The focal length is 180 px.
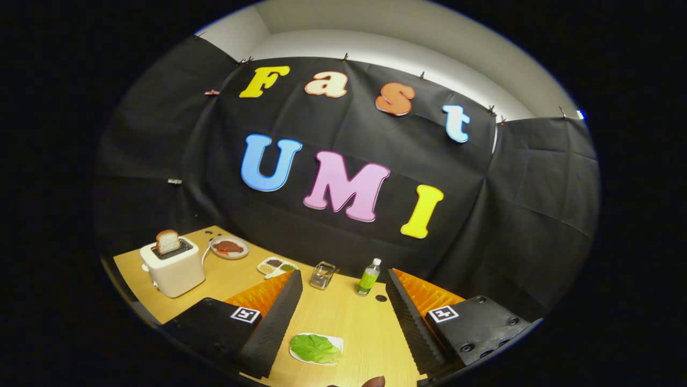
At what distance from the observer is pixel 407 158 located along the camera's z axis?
0.793m

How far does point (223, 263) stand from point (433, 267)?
1058 millimetres

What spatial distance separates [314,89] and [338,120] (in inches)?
11.00

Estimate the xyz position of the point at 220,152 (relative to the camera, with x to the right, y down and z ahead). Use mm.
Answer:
(-758, -322, 803)

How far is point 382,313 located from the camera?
1.699ft

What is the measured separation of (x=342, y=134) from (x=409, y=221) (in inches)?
22.81

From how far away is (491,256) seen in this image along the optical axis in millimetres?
619

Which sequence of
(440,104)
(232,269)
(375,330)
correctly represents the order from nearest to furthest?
(375,330) → (232,269) → (440,104)

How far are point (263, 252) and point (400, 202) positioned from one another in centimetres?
73.5

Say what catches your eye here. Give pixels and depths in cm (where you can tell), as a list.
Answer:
- clear glass (322, 275)
- small dark cap (381, 298): 62.1 cm
- wooden tabletop (354, 317): 47.7 cm
- plate (229, 248): 68.2 cm
- divided dish (276, 266): 67.7 cm
- white toaster (172, 269)

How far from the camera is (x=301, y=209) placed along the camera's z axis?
0.825 m

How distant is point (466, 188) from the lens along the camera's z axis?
799 mm

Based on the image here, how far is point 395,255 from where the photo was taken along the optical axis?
2.752ft

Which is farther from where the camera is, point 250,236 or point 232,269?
point 250,236

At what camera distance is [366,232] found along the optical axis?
0.828m

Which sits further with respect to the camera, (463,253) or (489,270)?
(463,253)

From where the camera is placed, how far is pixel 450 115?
765mm

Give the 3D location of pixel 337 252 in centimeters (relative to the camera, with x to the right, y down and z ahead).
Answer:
(-5.6, 29.6, 84.0)
